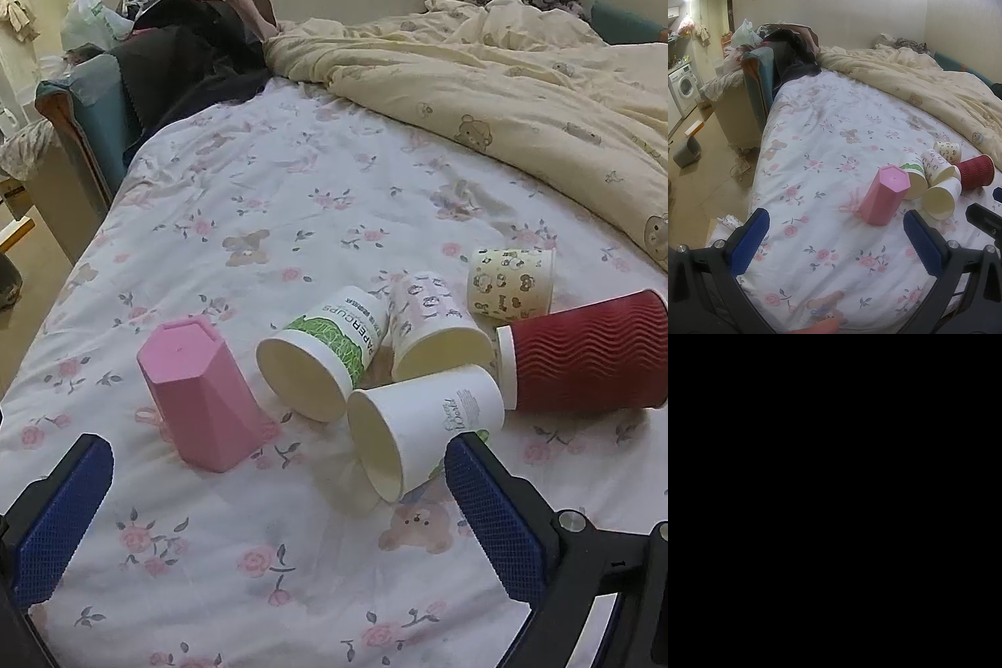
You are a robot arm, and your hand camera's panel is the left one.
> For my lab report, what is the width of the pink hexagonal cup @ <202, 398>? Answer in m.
about 0.054 metres
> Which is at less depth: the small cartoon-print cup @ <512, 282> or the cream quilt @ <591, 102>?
the small cartoon-print cup
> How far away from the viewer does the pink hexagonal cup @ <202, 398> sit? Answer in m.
about 0.218 metres
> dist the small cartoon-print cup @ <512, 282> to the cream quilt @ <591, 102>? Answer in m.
about 0.461 metres
